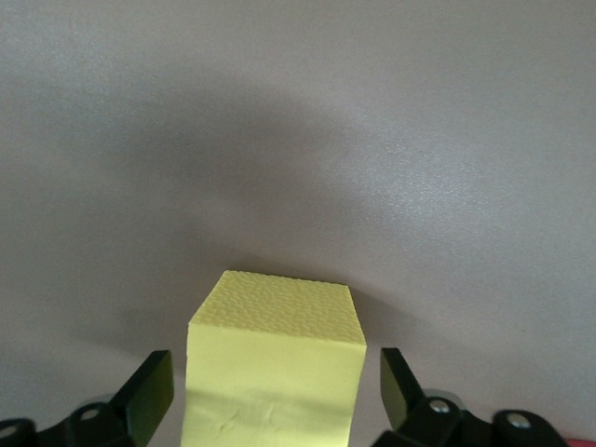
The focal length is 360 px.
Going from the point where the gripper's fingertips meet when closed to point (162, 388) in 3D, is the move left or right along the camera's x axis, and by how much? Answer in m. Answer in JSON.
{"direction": "left", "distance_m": 0.043}

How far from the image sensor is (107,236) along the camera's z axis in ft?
0.571

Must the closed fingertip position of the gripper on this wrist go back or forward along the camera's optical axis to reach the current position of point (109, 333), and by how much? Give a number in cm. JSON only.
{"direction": "forward", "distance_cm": 1.9}

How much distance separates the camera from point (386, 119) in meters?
0.161

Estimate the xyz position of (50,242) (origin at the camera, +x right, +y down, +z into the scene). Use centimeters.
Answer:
(-12.3, 0.9, 17.5)

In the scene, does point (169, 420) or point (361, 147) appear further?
point (169, 420)

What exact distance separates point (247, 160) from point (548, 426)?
0.141m

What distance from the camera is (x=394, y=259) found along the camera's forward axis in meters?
0.172

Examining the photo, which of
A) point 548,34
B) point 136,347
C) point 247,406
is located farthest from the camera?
point 136,347

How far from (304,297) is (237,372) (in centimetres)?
4.5

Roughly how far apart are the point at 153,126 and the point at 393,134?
109 mm

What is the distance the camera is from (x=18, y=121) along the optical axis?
0.544ft

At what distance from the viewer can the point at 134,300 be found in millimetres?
179

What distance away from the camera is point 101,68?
0.161 m

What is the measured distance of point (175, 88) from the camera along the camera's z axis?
6.35 inches

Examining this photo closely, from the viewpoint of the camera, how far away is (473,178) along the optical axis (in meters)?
0.164

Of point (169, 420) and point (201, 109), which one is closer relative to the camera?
point (201, 109)

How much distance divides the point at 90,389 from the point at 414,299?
0.175 m

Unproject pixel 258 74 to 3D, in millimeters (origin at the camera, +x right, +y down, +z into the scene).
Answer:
(-19, -67, 159)

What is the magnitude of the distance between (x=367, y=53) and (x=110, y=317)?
17.6 centimetres

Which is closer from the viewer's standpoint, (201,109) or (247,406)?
(247,406)

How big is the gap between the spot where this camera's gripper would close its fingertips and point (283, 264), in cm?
4.2

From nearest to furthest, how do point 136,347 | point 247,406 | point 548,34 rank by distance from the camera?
1. point 247,406
2. point 548,34
3. point 136,347

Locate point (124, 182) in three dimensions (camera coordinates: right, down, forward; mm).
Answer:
(-83, -20, 169)

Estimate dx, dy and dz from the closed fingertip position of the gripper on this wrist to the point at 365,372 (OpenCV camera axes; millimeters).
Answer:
(44, 16, 19)

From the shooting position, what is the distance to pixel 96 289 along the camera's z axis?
0.587ft

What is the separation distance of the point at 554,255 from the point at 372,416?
0.120m
